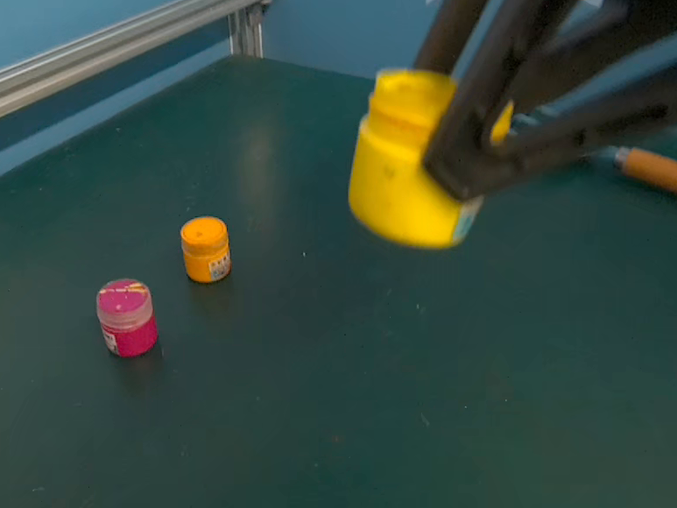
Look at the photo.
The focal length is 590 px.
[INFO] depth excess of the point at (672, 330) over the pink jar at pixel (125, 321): 0.056 m
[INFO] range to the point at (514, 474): 0.309 m
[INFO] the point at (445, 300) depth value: 0.405 m
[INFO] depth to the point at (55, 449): 0.302 m
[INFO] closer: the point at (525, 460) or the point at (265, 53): The point at (525, 460)
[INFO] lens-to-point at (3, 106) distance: 0.492 m
